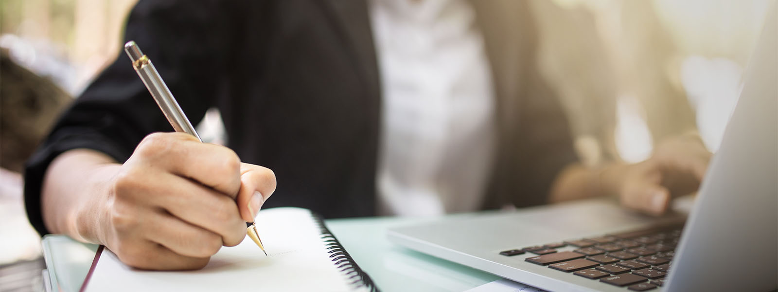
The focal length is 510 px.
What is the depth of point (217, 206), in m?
0.23
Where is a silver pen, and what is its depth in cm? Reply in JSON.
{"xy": [169, 107], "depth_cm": 26.2}
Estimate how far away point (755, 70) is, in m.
0.23
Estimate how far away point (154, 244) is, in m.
0.24
